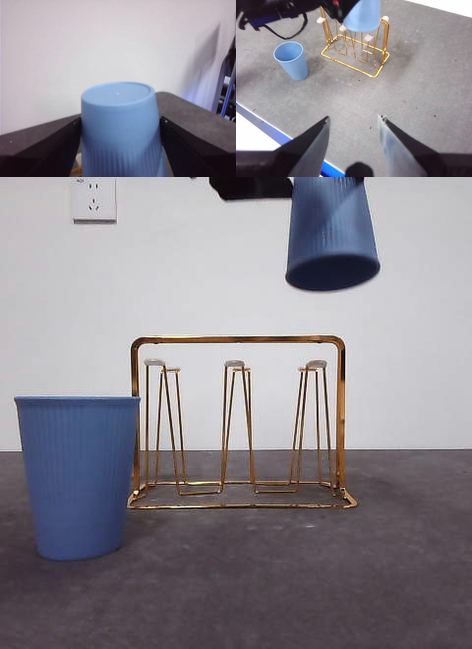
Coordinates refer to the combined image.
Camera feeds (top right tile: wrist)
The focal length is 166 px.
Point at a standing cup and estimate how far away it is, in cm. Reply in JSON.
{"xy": [292, 61], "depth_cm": 45.7}
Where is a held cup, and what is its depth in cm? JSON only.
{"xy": [362, 14], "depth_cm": 29.7}
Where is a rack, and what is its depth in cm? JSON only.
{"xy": [356, 47], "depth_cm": 62.5}
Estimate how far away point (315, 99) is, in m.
0.508
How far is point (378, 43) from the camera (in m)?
0.634
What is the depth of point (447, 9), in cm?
73.3
